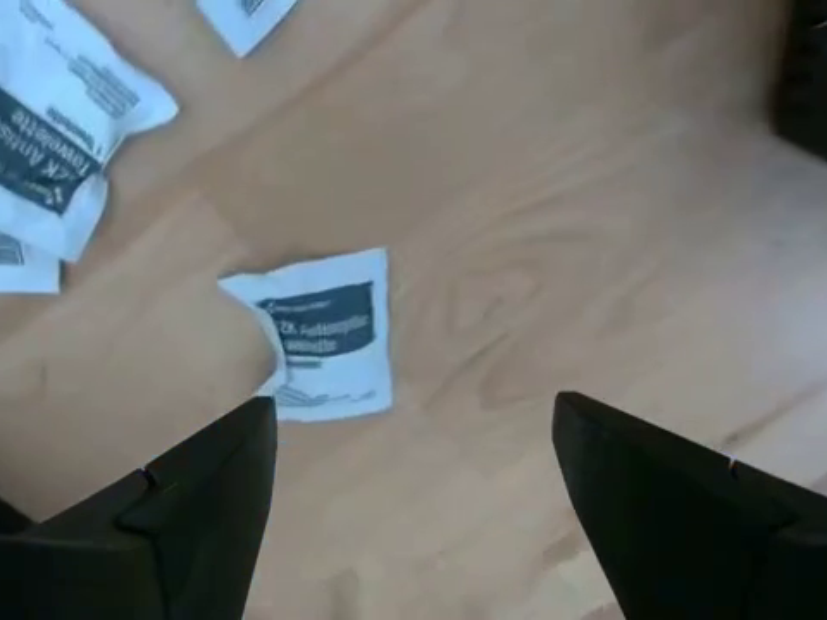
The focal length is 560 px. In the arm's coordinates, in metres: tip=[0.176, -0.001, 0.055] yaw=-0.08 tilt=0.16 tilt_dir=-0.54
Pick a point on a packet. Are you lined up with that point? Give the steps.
Packet: pixel (316, 333)
Where the gripper would land: (363, 296)
Offset right in the picture ≈ -0.014 m
Offset up in the picture ≈ -0.011 m
Picture right, in the arm's axes = (cos(yaw), sin(yaw)) = (cos(-0.08), sin(-0.08)) = (0.997, -0.080)
Picture up, in the arm's axes = (-sin(yaw), cos(yaw)) = (0.080, 0.997)
Move = offset right * picture right + offset up * picture up = -0.014 * (0.997, -0.080) + (-0.011) * (0.080, 0.997) = (-0.015, -0.010) m
Goal = tip + move = (0.176, -0.001) + (-0.015, -0.010) = (0.161, -0.011) m
Distance to move = sqrt((-0.015)^2 + (-0.010)^2) = 0.018 m
Lined up (within 0.02 m)? 0.018 < 0.02, so yes
